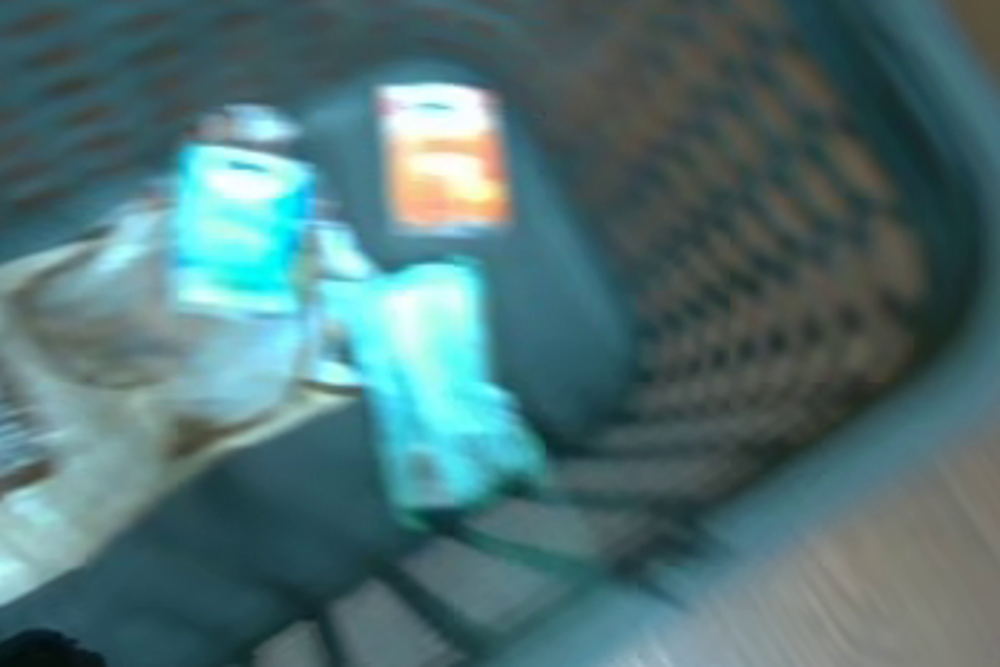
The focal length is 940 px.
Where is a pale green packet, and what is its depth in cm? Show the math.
Pixel: (461, 447)
Endpoints: (401, 273), (478, 505)
Apparent span = sqrt((478 - 401)^2 + (505 - 273)^2) = 244 px
Actual span ≈ 11.8 cm
Depth = focal length * actual span / apparent span = 940 * 11.8 / 244 = 45.5 cm
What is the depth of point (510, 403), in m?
0.462
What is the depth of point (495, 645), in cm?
23.3
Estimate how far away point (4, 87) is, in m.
0.349
